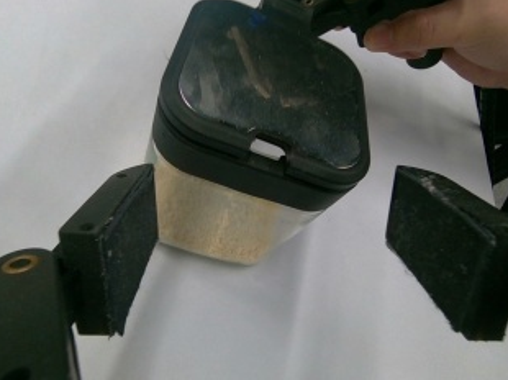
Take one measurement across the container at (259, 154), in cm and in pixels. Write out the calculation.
Actual span ≈ 7.2 cm
Edge pixels: (158, 109), (364, 174)
Span in the image = √((364 - 158)² + (174 - 109)²) = 216 px
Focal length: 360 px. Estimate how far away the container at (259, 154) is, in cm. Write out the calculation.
Depth = focal length × actual span / span in the image = 360 × 7.2 / 216 = 12.0 cm
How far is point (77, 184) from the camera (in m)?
0.17
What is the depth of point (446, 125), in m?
0.31
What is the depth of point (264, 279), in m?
0.18
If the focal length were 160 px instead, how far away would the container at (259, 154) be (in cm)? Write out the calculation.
Depth = focal length × actual span / span in the image = 160 × 7.2 / 216 = 5.3 cm
